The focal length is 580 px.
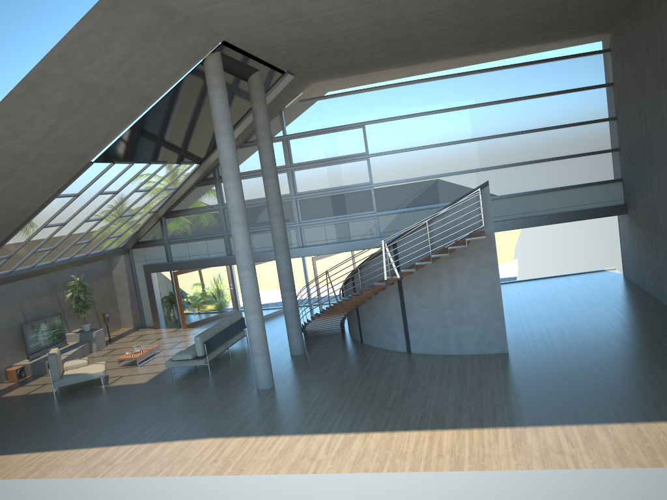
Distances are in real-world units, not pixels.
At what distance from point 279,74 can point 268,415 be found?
28.1ft

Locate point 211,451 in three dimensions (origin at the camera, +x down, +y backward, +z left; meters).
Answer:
(3.29, -9.43, 1.99)

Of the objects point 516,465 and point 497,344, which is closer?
point 516,465

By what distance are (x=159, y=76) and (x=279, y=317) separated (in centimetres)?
999

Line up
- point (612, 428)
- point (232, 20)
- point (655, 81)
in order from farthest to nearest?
point (655, 81) > point (232, 20) > point (612, 428)

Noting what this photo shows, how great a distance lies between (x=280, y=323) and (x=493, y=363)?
812 centimetres

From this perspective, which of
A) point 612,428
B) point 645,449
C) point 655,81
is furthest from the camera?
point 655,81

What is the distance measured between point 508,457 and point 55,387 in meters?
10.7

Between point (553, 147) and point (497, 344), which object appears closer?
point (497, 344)

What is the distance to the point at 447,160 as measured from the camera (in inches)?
674

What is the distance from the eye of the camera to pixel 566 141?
1685cm

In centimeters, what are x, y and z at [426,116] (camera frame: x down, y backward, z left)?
(-395, -1704, -276)

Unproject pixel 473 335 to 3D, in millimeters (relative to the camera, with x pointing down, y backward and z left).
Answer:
(1822, -12288, -2972)

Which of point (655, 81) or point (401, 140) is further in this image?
point (401, 140)

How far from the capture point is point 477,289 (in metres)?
12.1

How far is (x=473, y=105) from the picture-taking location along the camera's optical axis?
55.3ft

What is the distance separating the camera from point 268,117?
1385 cm

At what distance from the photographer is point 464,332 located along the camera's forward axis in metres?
12.3

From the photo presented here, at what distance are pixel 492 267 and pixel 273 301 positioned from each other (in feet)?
30.4

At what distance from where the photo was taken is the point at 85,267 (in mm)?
19656

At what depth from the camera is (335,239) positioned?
17.9m

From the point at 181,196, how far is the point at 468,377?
11.8 metres

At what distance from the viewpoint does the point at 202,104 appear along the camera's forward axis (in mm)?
13319
